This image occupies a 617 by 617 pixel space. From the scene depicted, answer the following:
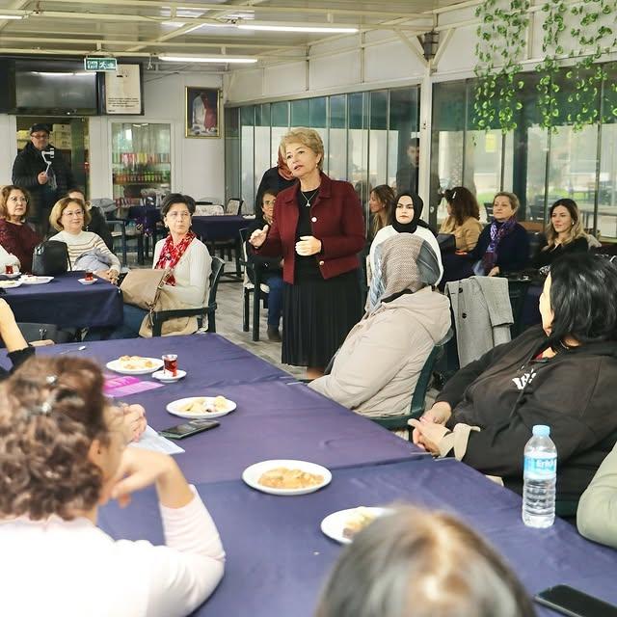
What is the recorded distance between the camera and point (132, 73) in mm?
16859

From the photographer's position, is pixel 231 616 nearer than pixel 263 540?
Yes

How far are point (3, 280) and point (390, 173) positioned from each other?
7164 mm

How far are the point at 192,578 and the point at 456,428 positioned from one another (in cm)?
141

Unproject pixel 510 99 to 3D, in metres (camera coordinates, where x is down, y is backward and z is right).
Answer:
(-2.23, -9.90, 2.16)

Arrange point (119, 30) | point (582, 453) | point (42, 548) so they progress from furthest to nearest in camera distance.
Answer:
point (119, 30), point (582, 453), point (42, 548)

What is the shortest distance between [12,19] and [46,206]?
239 centimetres

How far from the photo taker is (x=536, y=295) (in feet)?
20.7

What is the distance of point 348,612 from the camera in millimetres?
722

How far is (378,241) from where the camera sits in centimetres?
715

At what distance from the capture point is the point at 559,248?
7.67 metres

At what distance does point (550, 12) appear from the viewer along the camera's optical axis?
9.09 meters

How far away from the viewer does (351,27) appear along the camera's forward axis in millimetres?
10805

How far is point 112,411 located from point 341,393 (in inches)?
86.6

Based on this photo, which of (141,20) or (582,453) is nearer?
(582,453)

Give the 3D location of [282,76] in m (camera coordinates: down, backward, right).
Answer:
(-3.95, -15.76, -0.43)

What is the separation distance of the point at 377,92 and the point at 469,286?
25.2 ft

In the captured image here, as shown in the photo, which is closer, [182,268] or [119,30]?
[182,268]

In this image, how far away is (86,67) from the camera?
1323 centimetres

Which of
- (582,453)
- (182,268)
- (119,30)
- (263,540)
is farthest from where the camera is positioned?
(119,30)

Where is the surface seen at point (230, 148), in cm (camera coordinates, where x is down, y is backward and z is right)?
(-312, -1812, -152)

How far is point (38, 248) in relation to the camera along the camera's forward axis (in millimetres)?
6738

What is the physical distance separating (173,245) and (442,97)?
19.3 ft
